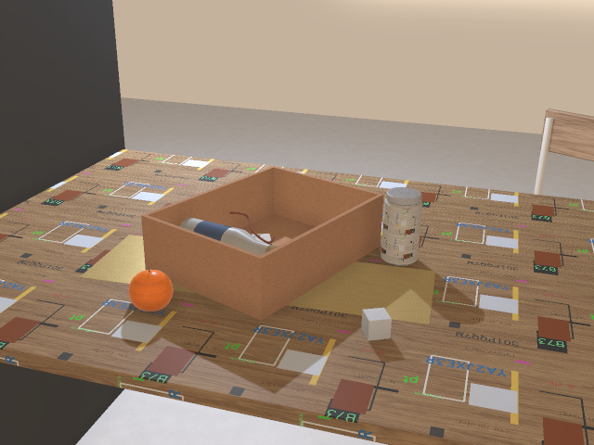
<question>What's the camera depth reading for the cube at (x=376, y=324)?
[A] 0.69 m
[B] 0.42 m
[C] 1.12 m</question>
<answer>C</answer>
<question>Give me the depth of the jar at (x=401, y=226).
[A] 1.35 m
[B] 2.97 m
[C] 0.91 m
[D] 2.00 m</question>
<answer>A</answer>
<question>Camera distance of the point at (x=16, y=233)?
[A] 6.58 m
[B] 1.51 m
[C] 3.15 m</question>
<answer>B</answer>
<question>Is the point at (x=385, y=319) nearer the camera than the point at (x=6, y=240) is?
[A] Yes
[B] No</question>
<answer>A</answer>
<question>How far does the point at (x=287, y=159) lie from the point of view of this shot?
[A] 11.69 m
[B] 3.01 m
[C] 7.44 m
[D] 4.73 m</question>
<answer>D</answer>
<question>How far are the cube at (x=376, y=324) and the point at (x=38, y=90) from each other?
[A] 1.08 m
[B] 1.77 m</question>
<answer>A</answer>
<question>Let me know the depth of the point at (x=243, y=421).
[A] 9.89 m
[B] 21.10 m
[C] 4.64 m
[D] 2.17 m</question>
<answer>D</answer>
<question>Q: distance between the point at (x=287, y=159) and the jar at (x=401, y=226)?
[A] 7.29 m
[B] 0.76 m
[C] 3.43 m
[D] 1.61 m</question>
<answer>C</answer>
